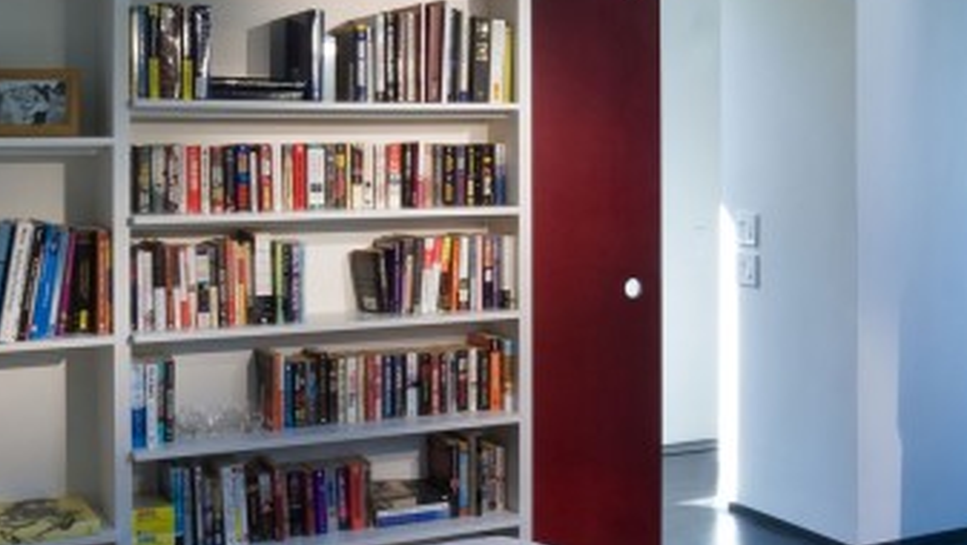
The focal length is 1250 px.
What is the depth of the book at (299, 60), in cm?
380.7
